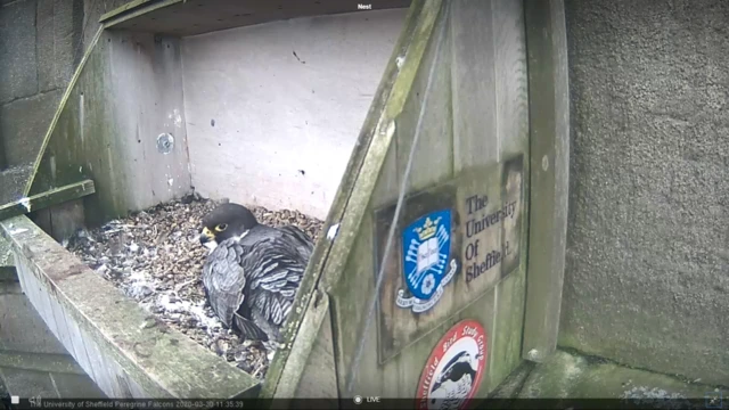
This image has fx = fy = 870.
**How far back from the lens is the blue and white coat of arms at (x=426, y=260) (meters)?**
1.18 meters

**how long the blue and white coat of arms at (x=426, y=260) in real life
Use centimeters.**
14 centimeters

